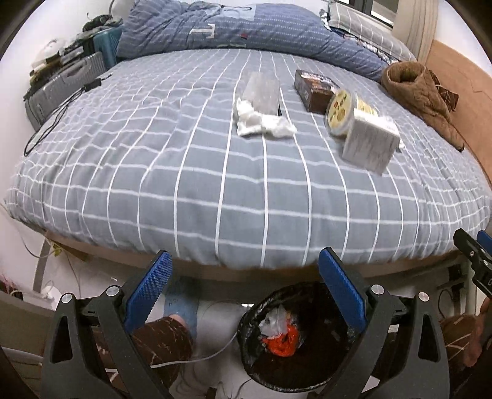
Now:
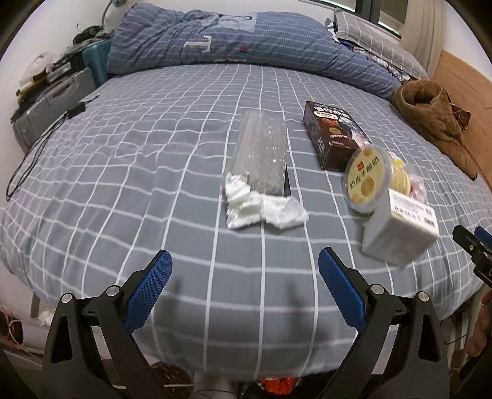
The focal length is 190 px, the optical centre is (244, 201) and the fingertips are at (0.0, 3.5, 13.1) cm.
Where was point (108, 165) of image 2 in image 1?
[138, 108]
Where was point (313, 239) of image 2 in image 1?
[302, 145]
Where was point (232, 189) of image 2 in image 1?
[241, 108]
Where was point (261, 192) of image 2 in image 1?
[262, 113]
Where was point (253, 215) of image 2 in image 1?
[256, 125]
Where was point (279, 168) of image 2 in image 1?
[274, 101]
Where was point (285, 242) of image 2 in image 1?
[280, 146]
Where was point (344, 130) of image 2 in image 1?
[324, 85]
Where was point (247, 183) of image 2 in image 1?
[251, 105]
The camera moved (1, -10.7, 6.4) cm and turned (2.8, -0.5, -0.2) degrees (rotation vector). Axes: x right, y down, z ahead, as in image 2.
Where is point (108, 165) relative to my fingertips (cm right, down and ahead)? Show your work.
In image 1: (138, 108)
Lens distortion: too large to triangulate
Depth: about 23.4 cm
Right of the camera: about -21.0 cm
Down from the camera: about -5.7 cm
Offset = (right, down, depth) - fingertips = (-21.0, -5.7, 23.4) - (0.0, 3.5, 13.1) = (-21.0, -9.2, 10.3) cm
Between the fingers? no
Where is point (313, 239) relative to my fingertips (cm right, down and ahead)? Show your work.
In image 1: (302, 145)
Lens distortion: too large to triangulate
Depth: about 19.0 cm
Right of the camera: about 7.4 cm
Down from the camera: about 4.0 cm
Offset = (right, down, depth) - fingertips = (7.4, 4.0, 19.0) - (0.0, 3.5, 13.1) = (7.4, 0.5, 5.9) cm
Between the fingers? no
